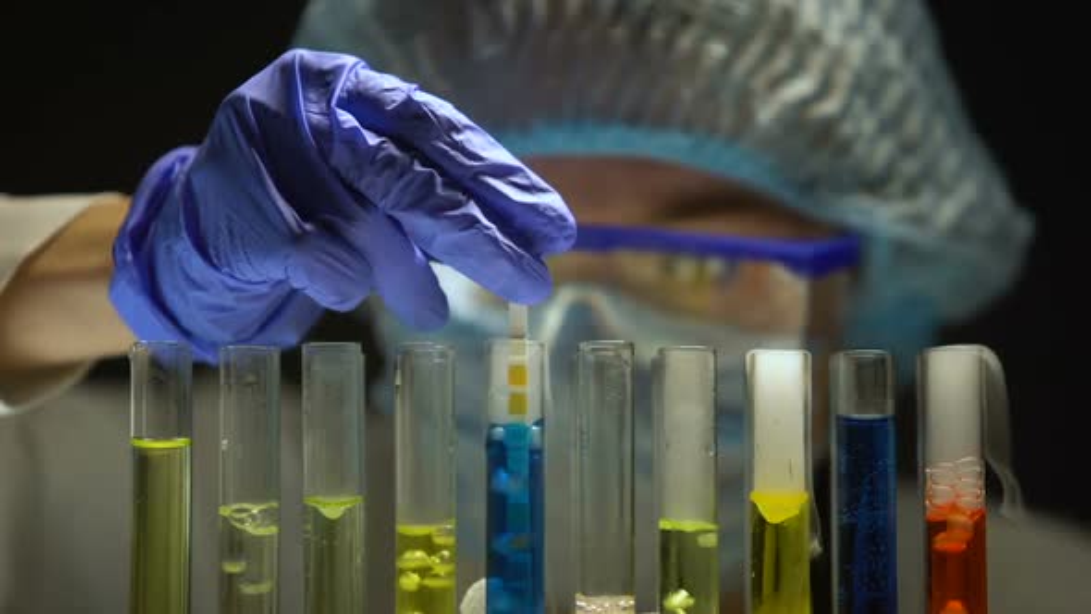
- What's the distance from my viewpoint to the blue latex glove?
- 21.1 in
